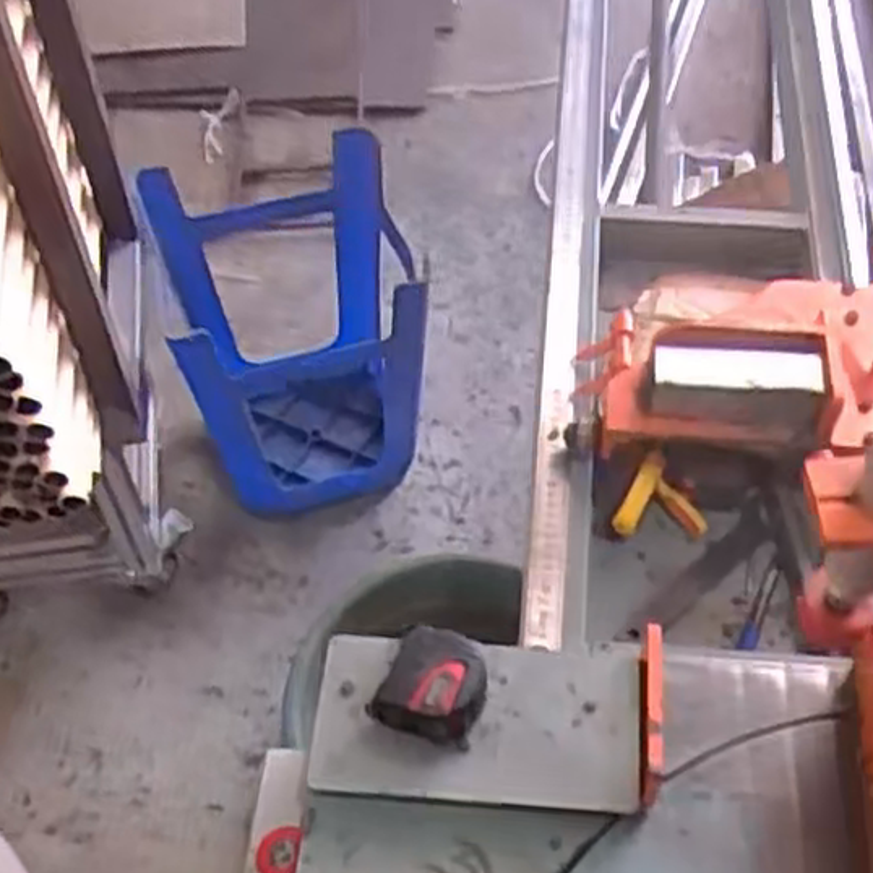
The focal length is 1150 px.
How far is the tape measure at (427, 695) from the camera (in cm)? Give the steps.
Opposite edges: (457, 632), (409, 734)
True size ≈ 7.1 cm
Size in pixels = sqrt((457 - 409)^2 + (734 - 632)^2) = 113 px
Depth = focal length * true size / size in pixels = 1150 * 7.1 / 113 = 72.3 cm
